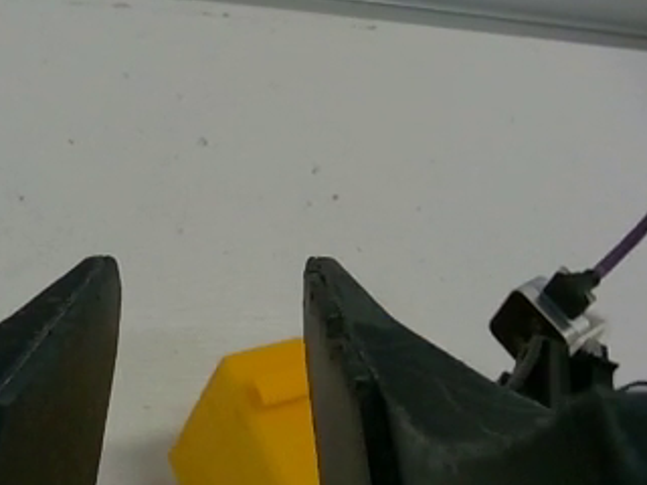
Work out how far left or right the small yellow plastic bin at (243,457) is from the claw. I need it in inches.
right 0.3
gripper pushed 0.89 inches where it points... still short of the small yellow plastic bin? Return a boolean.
True
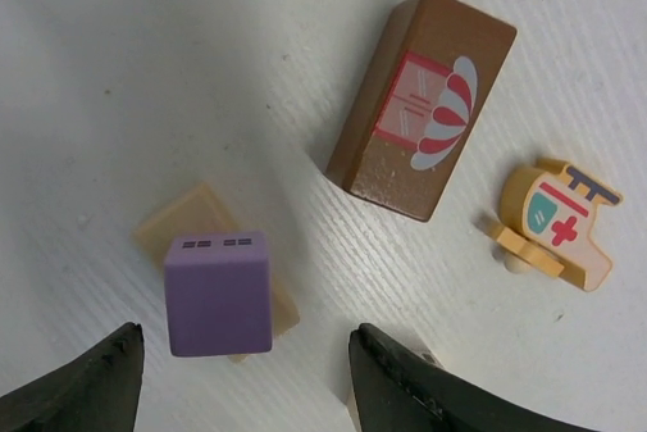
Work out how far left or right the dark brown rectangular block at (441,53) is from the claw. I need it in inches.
right 2.2
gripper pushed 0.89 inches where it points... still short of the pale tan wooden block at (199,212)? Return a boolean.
True
